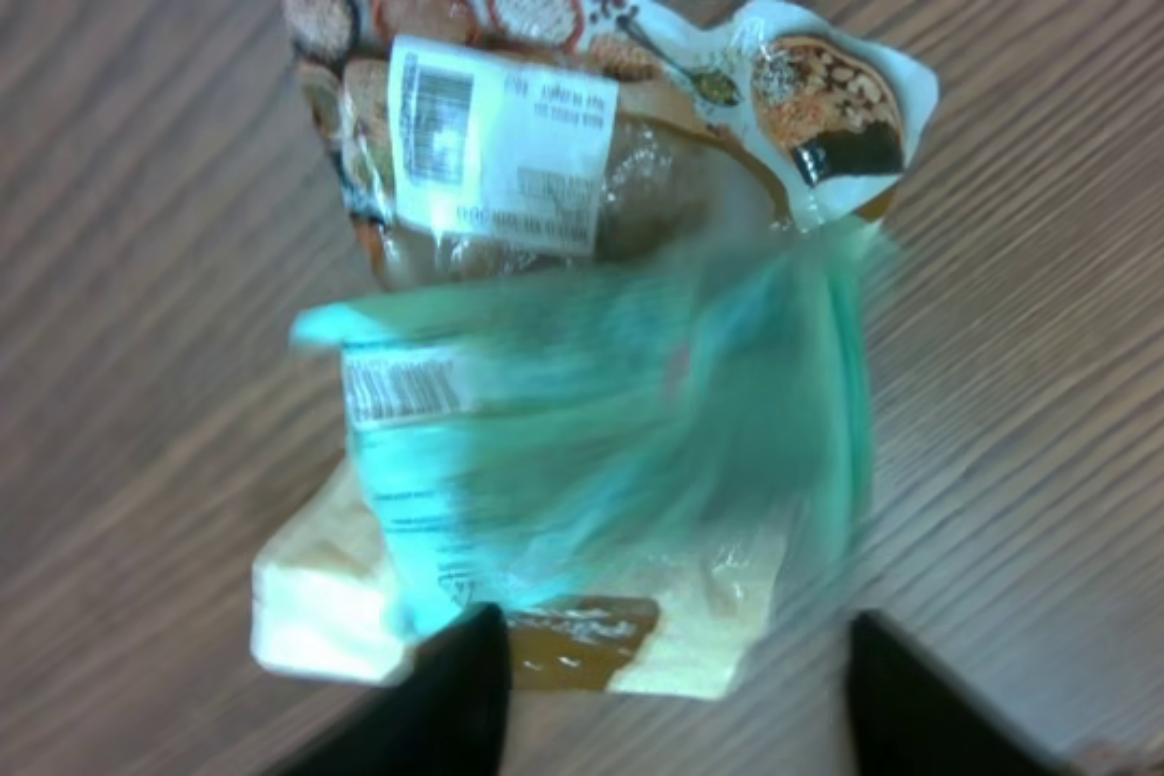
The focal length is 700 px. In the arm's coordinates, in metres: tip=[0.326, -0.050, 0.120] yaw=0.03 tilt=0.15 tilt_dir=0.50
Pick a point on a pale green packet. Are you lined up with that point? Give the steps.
Pale green packet: pixel (596, 410)
Spot straight below the gripper: (637, 399)
Error right in the image ~ -0.011 m
Error up in the image ~ -0.002 m
Image right, in the arm's axes = (cos(yaw), sin(yaw)) = (cos(0.03), sin(0.03)) = (1.000, 0.030)
Image up, in the arm's axes = (-sin(yaw), cos(yaw)) = (-0.030, 1.000)
Move = error right * image right + error up * image up = -0.011 * (1.000, 0.030) + (-0.002) * (-0.030, 1.000) = (-0.011, -0.002) m
Goal = tip + move = (0.326, -0.050) + (-0.011, -0.002) = (0.315, -0.052) m
Length of the move = sqrt((-0.011)**2 + (-0.002)**2) = 0.011 m
Lined up (within 0.02 m)? 0.011 < 0.02, so yes
